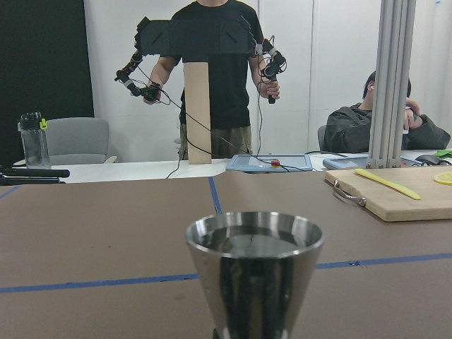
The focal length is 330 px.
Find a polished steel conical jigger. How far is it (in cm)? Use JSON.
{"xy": [255, 258], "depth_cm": 17.4}
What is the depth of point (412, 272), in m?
0.337
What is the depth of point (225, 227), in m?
0.263
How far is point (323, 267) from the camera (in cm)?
35.2
